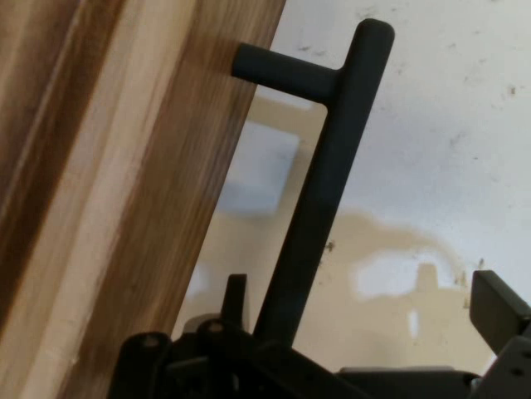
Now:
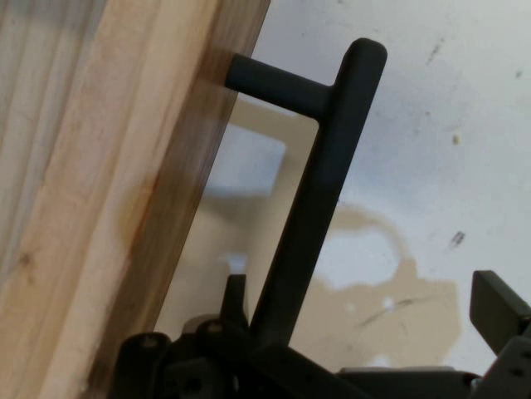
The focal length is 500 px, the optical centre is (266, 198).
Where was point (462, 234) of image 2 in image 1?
out of view
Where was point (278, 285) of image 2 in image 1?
moved
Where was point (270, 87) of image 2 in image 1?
moved
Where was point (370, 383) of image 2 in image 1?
on the gripper
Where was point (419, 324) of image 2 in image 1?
out of view
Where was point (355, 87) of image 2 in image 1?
moved
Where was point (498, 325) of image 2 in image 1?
on the gripper
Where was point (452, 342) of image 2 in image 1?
out of view
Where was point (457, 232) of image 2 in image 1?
out of view
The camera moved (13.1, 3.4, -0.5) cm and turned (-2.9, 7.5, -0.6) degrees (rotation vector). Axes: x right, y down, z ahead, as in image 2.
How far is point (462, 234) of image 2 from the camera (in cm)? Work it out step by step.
In image 1: out of view, so can't triangulate
Depth ≈ 25.8 cm
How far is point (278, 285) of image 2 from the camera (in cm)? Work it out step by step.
In image 1: it moved, so can't triangulate
Depth ≈ 16.9 cm
